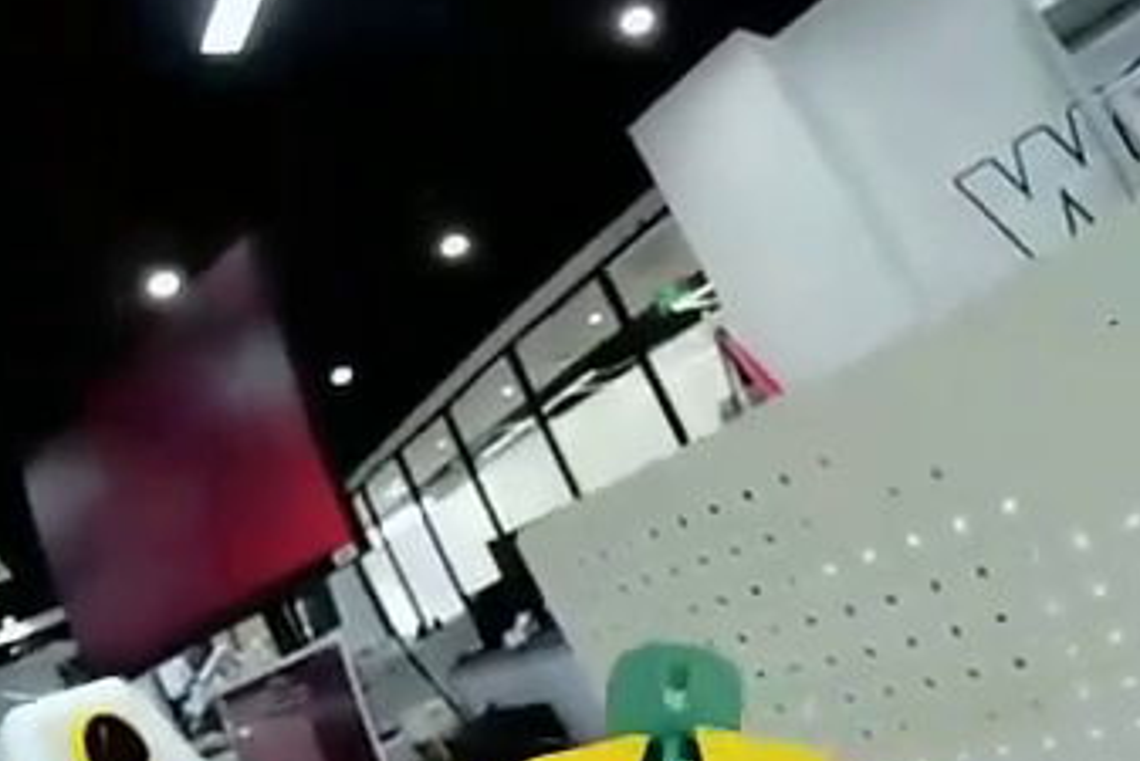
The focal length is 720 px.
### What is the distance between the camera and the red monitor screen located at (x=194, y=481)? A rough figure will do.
65 cm

